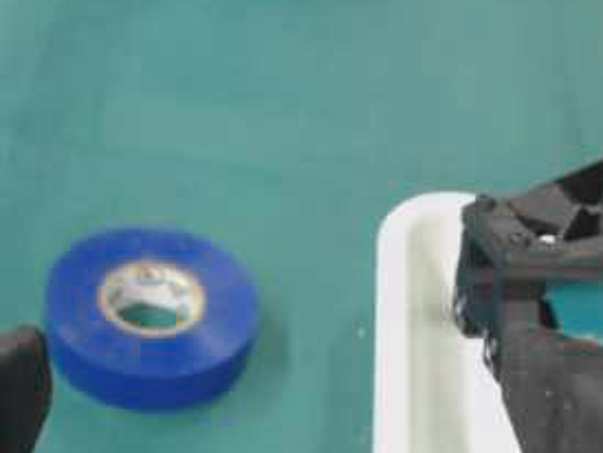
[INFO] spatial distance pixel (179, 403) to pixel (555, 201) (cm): 15.1
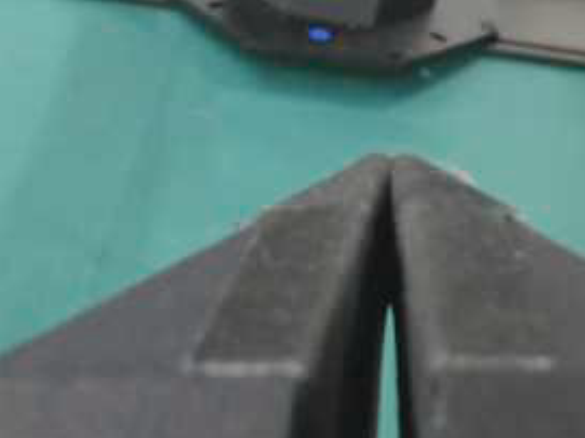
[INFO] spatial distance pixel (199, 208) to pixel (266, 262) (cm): 53.1
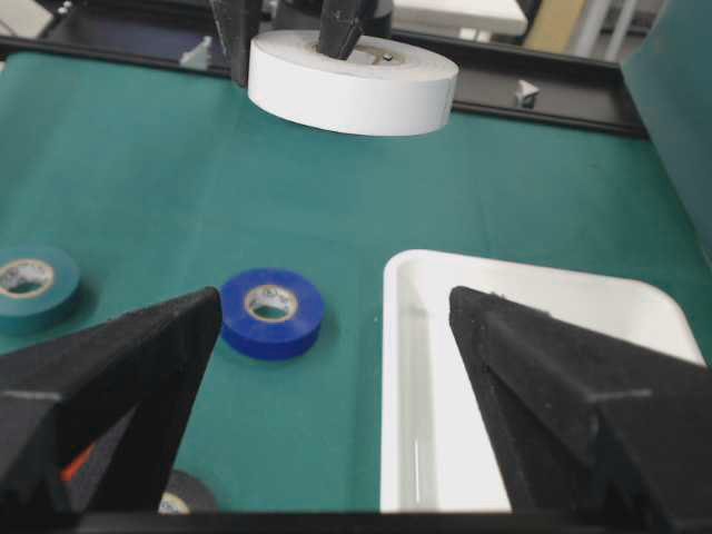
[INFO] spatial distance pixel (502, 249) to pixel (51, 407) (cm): 55.0
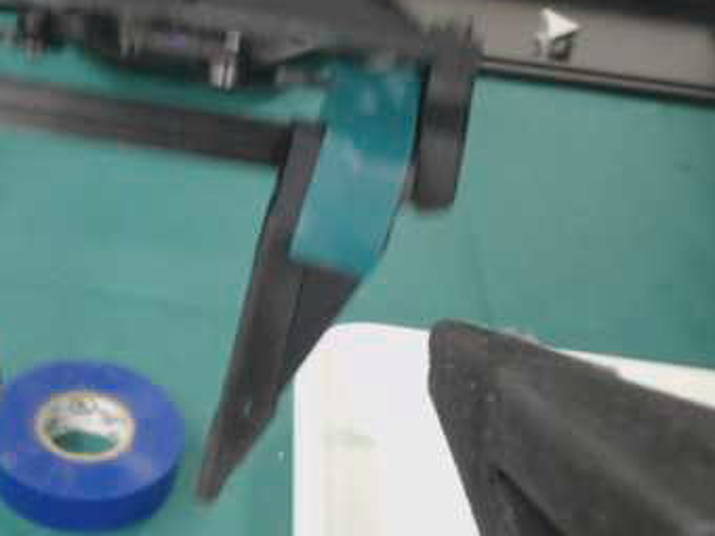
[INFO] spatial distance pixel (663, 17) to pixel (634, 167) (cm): 19.5
